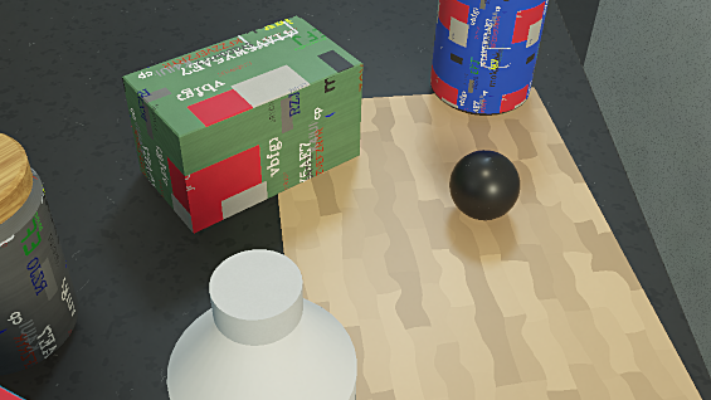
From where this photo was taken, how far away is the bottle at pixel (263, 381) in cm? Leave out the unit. 26.5
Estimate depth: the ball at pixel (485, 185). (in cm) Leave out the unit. 46.7
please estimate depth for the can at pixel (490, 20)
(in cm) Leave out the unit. 51.8
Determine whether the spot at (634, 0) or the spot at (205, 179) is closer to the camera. spot at (205, 179)
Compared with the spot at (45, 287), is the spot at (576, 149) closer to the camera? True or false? false
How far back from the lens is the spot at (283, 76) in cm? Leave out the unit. 47.5
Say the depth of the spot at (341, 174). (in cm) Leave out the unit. 52.5
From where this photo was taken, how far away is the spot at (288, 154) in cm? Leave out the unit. 49.4
